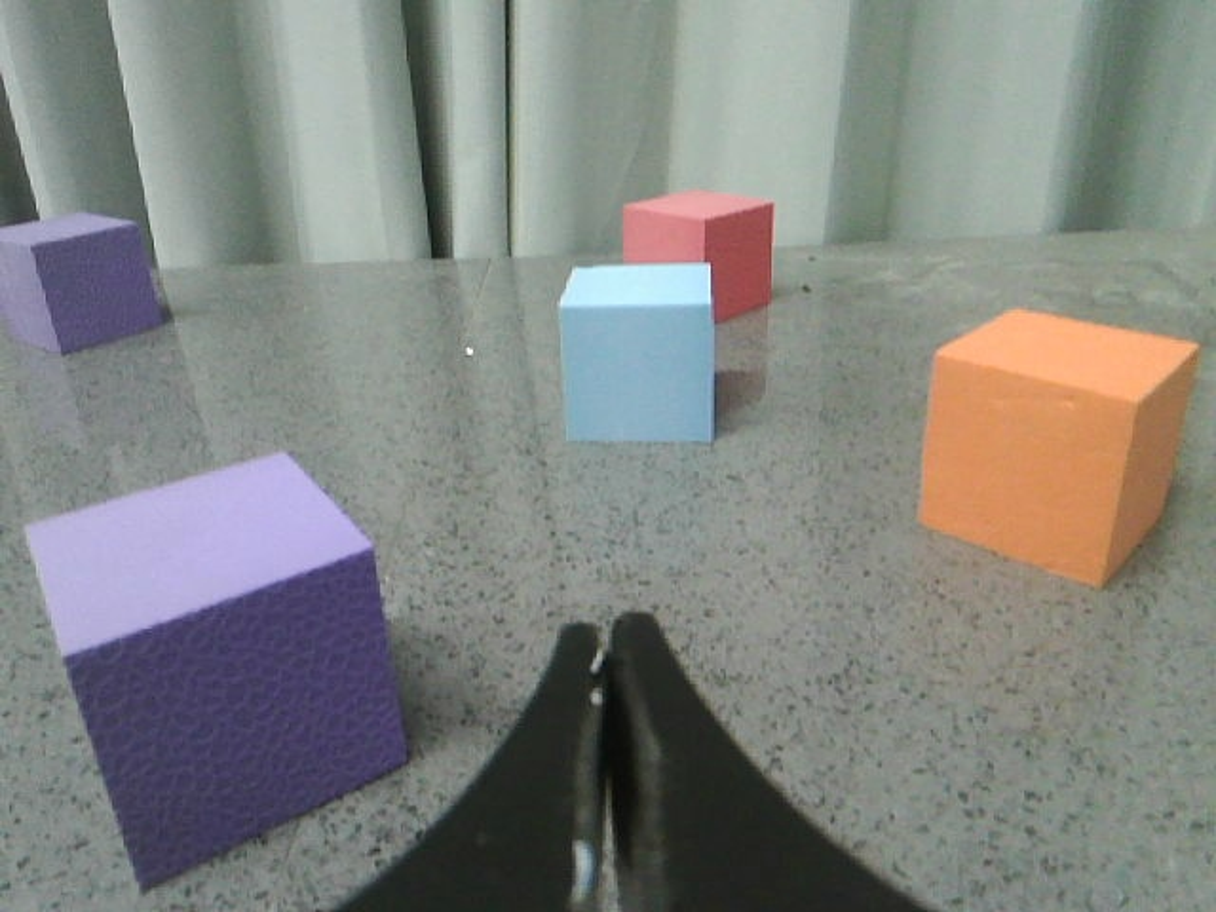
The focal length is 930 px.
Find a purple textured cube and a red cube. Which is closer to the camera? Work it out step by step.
Purple textured cube: pixel (219, 658), depth: about 19.0 cm
Red cube: pixel (700, 246), depth: about 50.6 cm
Comparison: 19.0 < 50.6
Closer: purple textured cube
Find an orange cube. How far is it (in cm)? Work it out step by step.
Position in the image: (1053, 436)
Opposite edges: (925, 417), (1172, 470)
Size in pixels = sqrt((1172 - 925)^2 + (470 - 417)^2) = 253 px
Actual size: about 8.0 cm
Depth = focal length * actual size / size in pixels = 930 * 8.0 / 253 = 29.4 cm
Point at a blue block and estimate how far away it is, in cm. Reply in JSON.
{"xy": [639, 352], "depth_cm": 37.4}
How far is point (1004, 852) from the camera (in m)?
0.199
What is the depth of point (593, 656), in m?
0.101
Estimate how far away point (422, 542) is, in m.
0.322
